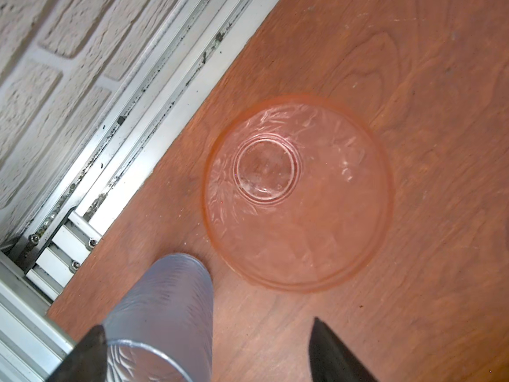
**With respect to the gripper, is the pink tumbler located at x=298, y=193 located on the left or on the right? Reply in plain English.**
Right!

**Should the jaws be shifted right to match up with the bluish tumbler located at x=160, y=346? Yes or no?**
no

**How far forward, along the gripper's axis, is the bluish tumbler located at x=160, y=346 from the tips of the jaws? (in cm) Reply in plain English.**
3.4 cm forward.

**In the direction the gripper is pointing, how far off is the pink tumbler located at x=298, y=193? (in cm) Reply in plain English.**
Roughly 16.8 cm ahead of the tips.

